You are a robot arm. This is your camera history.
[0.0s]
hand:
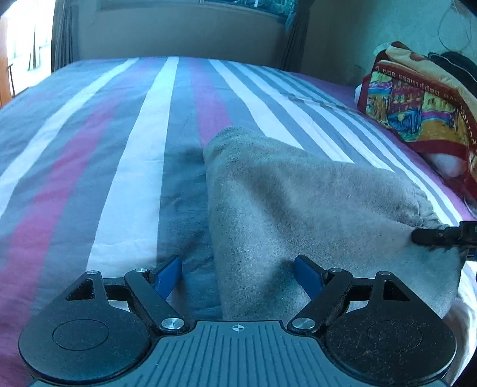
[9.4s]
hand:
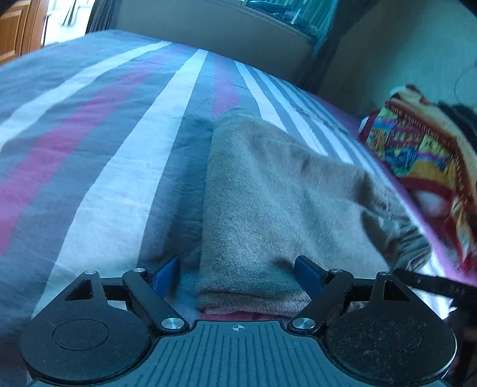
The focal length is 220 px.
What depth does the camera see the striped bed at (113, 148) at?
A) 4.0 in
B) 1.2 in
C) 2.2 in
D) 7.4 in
D)
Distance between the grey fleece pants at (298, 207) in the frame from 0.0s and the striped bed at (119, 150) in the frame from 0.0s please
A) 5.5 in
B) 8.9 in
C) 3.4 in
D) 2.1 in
B)
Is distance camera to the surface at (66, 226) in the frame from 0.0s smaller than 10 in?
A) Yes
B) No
A)
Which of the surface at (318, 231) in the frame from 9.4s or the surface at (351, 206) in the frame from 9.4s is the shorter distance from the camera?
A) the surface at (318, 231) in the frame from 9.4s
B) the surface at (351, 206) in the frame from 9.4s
A)
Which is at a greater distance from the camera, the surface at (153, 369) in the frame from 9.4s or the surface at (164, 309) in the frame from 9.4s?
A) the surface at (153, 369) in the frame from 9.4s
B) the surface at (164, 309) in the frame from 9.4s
B)
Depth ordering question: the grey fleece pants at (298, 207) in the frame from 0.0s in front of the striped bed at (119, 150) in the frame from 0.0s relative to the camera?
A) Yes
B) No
A)
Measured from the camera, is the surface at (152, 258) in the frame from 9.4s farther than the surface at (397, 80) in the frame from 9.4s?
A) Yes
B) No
B)
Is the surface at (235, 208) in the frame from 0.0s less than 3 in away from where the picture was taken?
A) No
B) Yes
A)
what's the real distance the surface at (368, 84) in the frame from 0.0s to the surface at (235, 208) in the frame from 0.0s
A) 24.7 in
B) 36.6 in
B)
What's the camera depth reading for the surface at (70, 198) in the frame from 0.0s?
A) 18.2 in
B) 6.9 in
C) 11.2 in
B)
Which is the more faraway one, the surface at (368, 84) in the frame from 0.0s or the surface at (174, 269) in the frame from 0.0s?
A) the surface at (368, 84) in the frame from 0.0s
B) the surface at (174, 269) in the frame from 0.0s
A)
